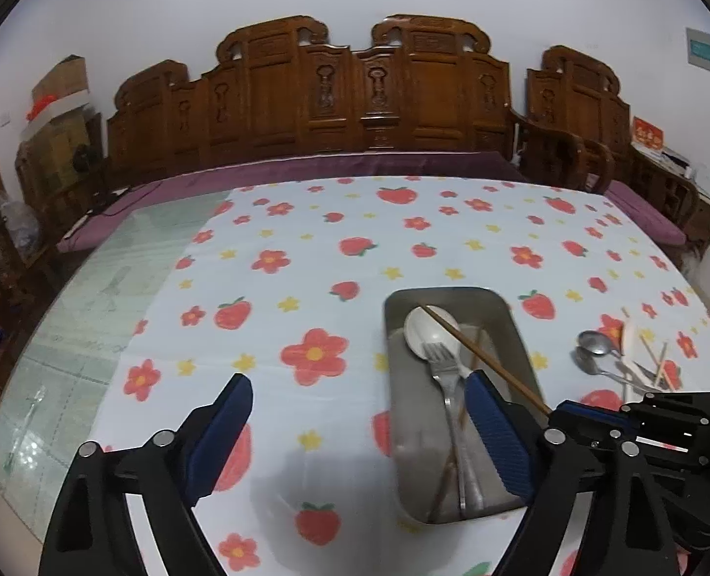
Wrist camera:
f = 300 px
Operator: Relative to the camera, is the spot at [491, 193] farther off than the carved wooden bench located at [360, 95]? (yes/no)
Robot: No
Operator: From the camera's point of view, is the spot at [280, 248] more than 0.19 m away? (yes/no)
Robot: Yes
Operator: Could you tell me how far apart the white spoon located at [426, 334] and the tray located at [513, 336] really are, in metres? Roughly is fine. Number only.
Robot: 0.08
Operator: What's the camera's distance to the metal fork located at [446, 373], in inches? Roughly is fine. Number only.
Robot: 10
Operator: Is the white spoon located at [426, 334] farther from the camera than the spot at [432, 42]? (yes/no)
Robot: No
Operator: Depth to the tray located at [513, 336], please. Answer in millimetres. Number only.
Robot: 246
